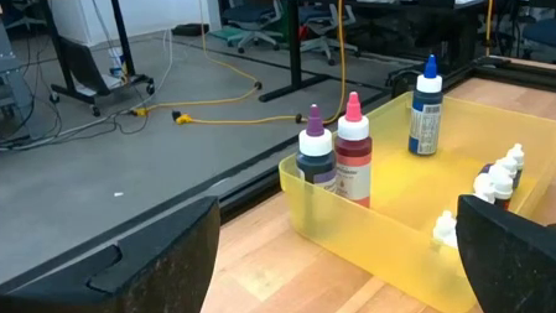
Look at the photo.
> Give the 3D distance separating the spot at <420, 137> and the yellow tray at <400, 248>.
0.2 metres.
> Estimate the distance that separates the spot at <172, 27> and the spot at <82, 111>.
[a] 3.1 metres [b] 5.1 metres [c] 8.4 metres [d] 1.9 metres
d
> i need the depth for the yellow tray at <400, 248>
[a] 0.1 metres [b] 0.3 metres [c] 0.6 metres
b
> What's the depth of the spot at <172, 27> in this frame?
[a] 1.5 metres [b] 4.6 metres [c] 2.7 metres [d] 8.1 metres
b
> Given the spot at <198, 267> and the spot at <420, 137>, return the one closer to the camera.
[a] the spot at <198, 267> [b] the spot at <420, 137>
a
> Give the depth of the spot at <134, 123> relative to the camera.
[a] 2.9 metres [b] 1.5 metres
a
